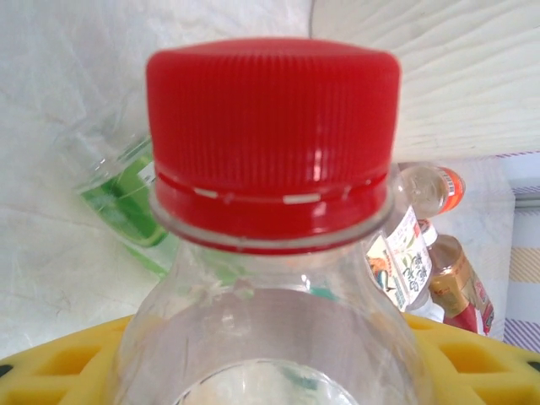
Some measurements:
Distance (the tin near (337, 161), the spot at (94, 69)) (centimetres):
Not found.
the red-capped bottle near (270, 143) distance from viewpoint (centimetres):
5.7
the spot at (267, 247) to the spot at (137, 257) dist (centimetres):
14.0
